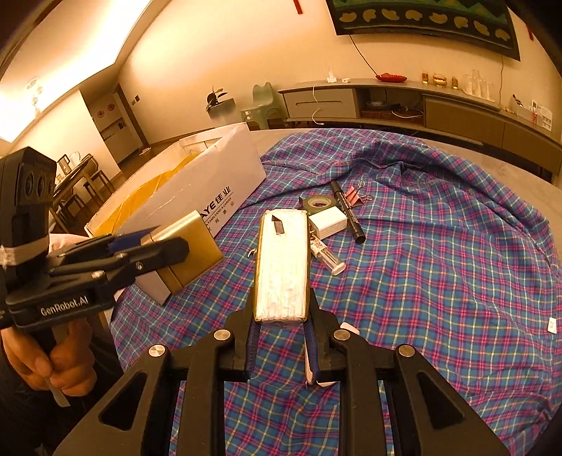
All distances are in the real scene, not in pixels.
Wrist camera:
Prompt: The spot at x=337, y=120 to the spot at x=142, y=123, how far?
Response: 179 inches

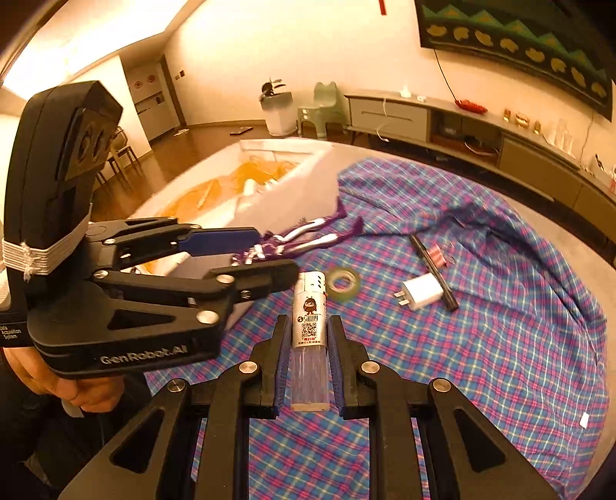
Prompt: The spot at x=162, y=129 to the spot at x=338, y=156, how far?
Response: 217 inches

